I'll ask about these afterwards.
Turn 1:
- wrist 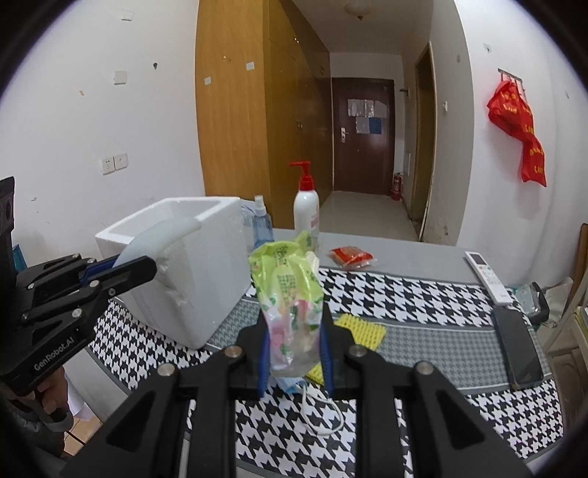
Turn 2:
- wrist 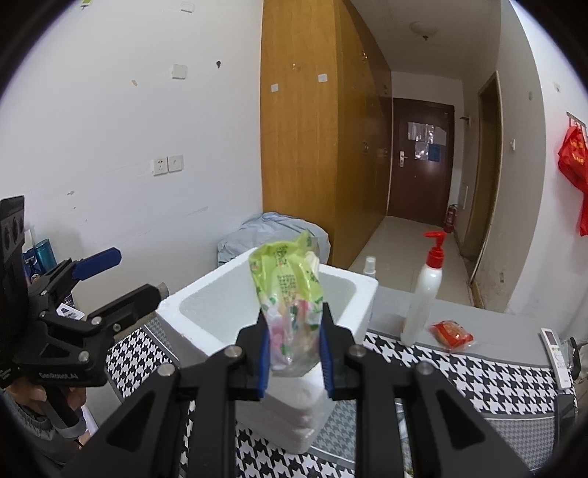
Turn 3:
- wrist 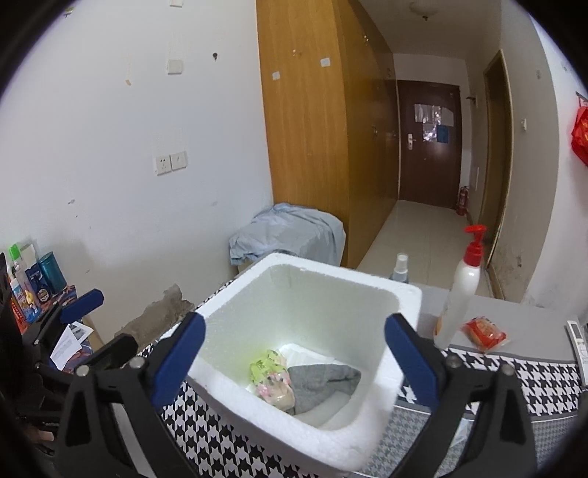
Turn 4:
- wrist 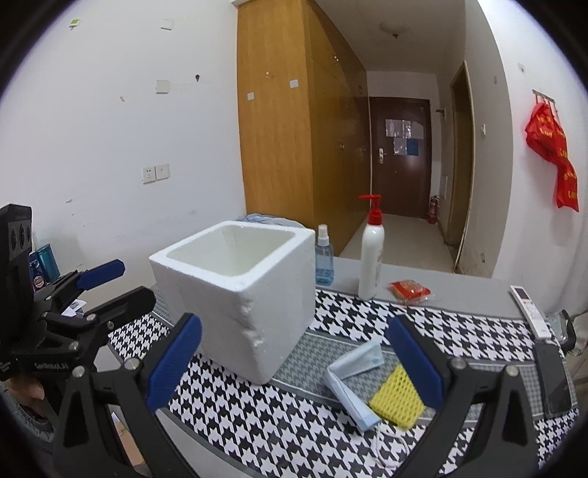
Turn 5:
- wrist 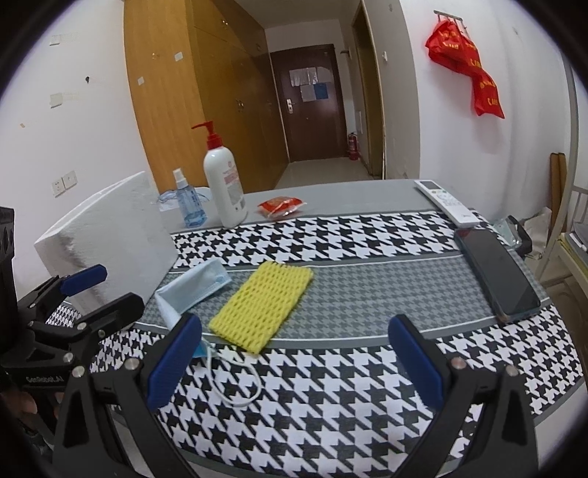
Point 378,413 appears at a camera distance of 12.8 centimetres.
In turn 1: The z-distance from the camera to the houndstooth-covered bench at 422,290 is 35.9 centimetres.
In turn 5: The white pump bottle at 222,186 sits 36.2 centimetres from the camera.
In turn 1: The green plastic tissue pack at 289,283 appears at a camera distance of 11.5 centimetres.
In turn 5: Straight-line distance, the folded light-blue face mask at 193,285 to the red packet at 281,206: 21.1 centimetres.
